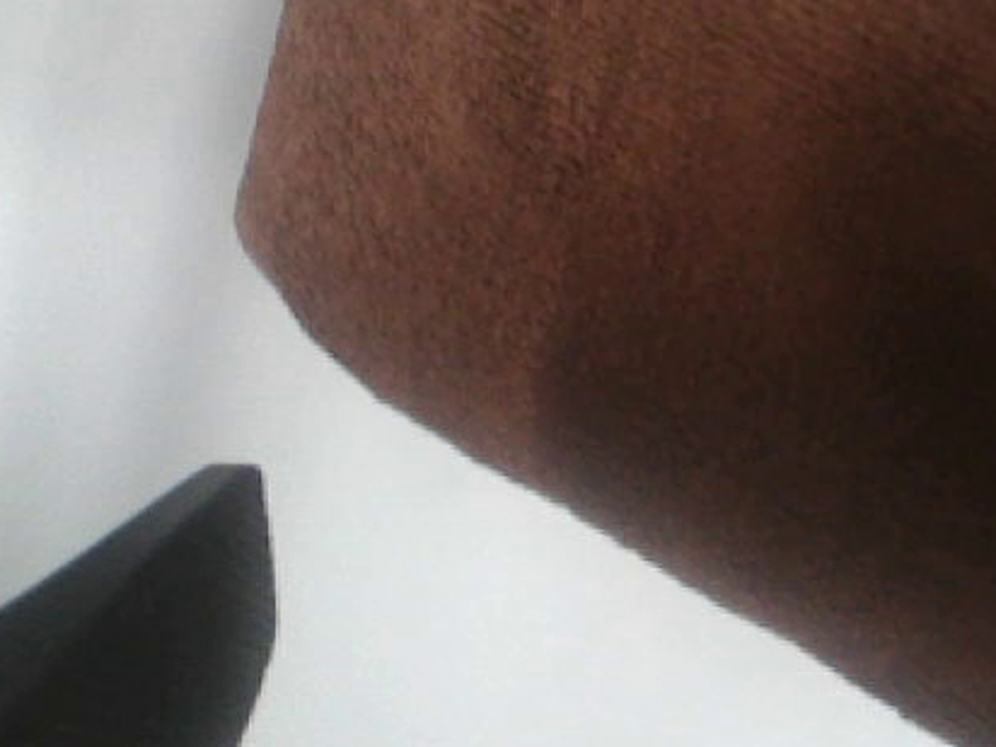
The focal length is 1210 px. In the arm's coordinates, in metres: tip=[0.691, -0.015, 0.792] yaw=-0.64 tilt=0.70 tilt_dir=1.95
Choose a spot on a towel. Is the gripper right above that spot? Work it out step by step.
Towel: pixel (808, 175)
Going straight down, the gripper lands at: (750, 508)
Error right in the image ≈ 0.008 m
Error up in the image ≈ 0.037 m
Image right, in the arm's axes = (cos(yaw), sin(yaw)) = (cos(-0.64), sin(-0.64)) = (0.802, -0.597)
Image up, in the arm's axes = (-sin(yaw), cos(yaw)) = (0.597, 0.802)
Move = error right * image right + error up * image up = 0.008 * (0.802, -0.597) + 0.037 * (0.597, 0.802) = (0.029, 0.025) m
Target = tip + move = (0.691, -0.015) + (0.029, 0.025) = (0.720, 0.010) m
Length of the move = sqrt(0.029^2 + 0.025^2) = 0.038 m
Lined up (within 0.02 m)? 0.038 >= 0.02, so no
